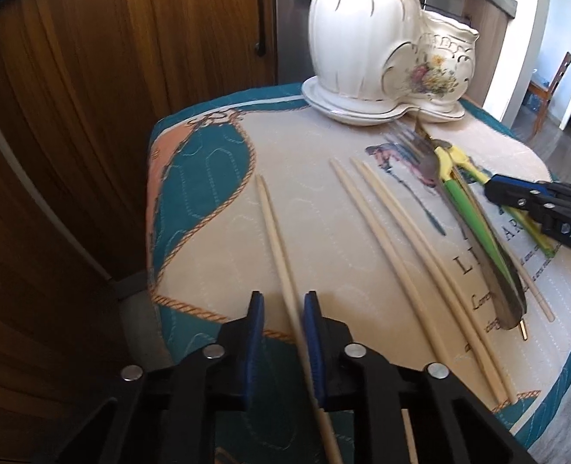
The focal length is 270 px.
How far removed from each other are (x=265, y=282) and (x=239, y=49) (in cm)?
38.7

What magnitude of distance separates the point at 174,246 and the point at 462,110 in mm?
312

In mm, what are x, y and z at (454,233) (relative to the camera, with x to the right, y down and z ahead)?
(115, 1, 157)

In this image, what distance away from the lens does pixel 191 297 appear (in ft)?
0.423

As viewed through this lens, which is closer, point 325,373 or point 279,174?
point 325,373

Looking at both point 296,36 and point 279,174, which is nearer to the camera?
point 279,174

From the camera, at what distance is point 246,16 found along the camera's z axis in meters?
0.310

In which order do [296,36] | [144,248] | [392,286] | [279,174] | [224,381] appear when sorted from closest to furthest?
1. [224,381]
2. [392,286]
3. [279,174]
4. [296,36]
5. [144,248]

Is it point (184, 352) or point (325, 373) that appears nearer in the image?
point (325, 373)

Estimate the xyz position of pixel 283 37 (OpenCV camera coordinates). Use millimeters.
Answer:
(-1, -327, 366)

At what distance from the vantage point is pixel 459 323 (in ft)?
0.395

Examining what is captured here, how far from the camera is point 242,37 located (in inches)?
13.28

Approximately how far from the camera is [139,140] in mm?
378

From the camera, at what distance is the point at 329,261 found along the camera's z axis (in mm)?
145

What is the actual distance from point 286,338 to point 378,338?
0.045 meters

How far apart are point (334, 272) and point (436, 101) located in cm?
20.5

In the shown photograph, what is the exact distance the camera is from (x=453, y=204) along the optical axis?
16.6 centimetres

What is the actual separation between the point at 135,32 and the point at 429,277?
43.0 centimetres

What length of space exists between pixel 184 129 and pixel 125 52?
20.9cm

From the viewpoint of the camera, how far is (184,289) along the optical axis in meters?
0.132

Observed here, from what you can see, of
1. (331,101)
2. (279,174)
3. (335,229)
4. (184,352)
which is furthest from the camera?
(331,101)

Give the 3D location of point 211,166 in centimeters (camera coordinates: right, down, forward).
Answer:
(-5.4, -4.7, 18.7)

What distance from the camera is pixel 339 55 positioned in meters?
0.169
